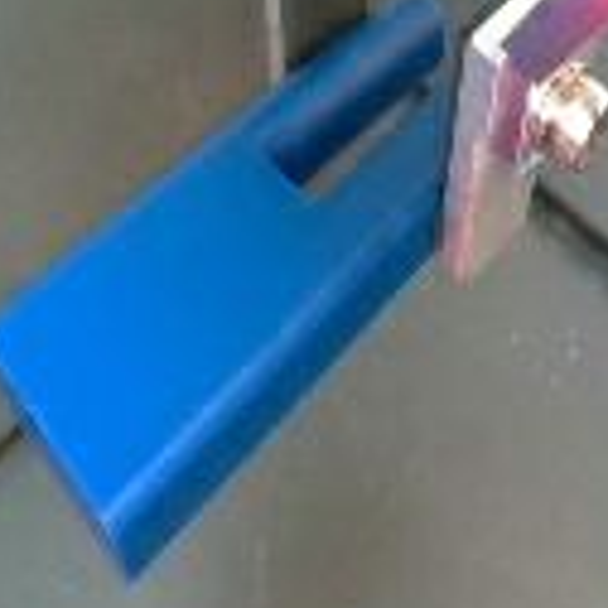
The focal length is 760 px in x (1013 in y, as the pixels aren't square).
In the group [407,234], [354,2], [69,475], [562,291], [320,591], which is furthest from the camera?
[562,291]

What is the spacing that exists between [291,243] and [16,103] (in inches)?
7.53

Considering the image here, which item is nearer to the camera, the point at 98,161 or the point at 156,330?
the point at 156,330

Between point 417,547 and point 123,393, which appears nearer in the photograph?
point 123,393

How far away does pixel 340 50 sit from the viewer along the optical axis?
0.149 metres

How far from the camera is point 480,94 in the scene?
0.109 meters

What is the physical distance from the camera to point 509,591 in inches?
10.23

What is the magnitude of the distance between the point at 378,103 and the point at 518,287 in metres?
0.183

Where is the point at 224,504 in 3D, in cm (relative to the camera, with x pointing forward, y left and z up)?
(27.7, 2.9, -5.5)

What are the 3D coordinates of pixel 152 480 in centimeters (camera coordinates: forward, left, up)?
(10.4, 2.1, -1.8)

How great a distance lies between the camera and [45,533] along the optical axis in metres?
0.274

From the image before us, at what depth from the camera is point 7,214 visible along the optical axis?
0.916 feet

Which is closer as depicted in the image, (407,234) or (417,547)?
(407,234)

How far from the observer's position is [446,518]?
272mm

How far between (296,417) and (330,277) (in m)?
0.175

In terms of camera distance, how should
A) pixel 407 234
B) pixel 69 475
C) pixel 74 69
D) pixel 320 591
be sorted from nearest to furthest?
pixel 69 475 < pixel 407 234 < pixel 320 591 < pixel 74 69

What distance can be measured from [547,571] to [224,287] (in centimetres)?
18.9

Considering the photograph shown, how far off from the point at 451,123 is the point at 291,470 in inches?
7.05

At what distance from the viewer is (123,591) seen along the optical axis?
26.4 centimetres

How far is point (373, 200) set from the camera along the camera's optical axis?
130 millimetres

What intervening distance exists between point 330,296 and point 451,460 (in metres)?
0.176

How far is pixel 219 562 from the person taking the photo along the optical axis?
0.268 meters

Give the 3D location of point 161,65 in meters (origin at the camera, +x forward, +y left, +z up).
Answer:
(0.306, 0.057, 0.072)
